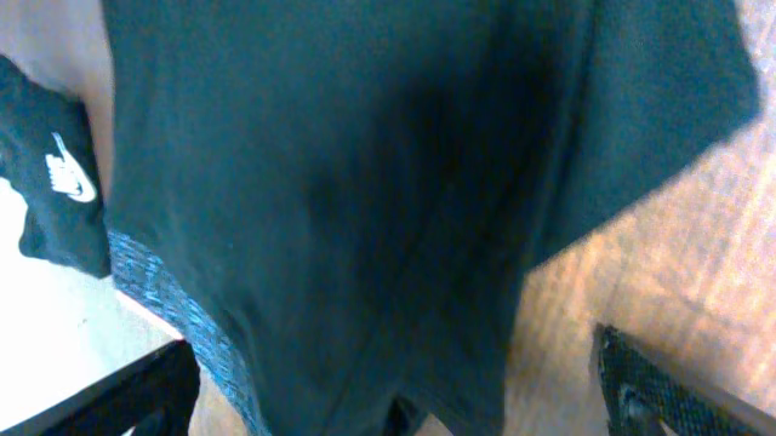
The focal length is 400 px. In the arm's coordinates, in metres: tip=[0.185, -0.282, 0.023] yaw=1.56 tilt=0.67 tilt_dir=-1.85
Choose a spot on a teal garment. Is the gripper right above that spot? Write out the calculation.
Teal garment: at (378, 147)
Spot straight below the gripper: (426, 327)
Offset right in the image ≈ -0.020 m
Offset up in the image ≈ 0.048 m
Image right, in the arm's axes = (cos(yaw), sin(yaw)) = (cos(1.56), sin(1.56)) = (0.011, 1.000)
Image up, in the arm's axes = (-sin(yaw), cos(yaw)) = (-1.000, 0.011)
Move = offset right × image right + offset up × image up = -0.020 × (0.011, 1.000) + 0.048 × (-1.000, 0.011) = (-0.048, -0.019) m
Target = tip + move = (0.185, -0.282) + (-0.048, -0.019) = (0.137, -0.301) m
Distance to move = √((-0.048)² + (-0.019)²) = 0.052 m
Lined up (within 0.02 m)? 0.052 ≥ 0.02, so no
